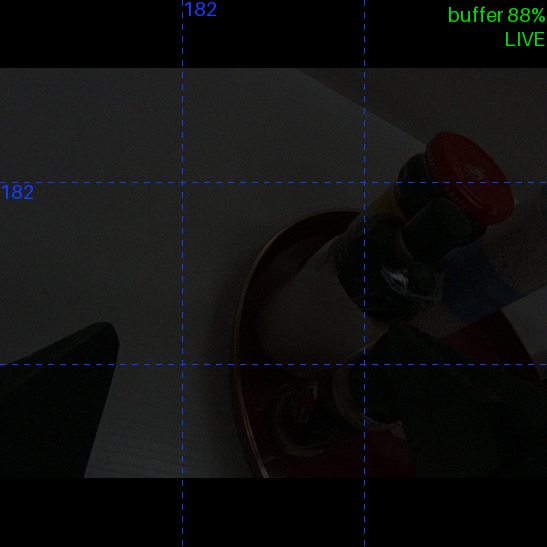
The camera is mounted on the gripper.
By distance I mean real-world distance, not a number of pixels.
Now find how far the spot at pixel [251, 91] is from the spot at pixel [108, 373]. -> 0.375 metres
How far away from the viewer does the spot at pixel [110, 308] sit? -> 0.274 metres
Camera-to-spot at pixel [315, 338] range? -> 0.273 metres
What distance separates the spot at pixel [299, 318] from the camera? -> 0.275 metres
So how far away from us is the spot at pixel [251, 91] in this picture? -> 0.456 metres
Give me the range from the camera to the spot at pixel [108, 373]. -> 0.143 metres
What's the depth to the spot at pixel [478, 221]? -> 0.276 metres
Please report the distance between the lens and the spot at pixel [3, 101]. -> 0.307 metres
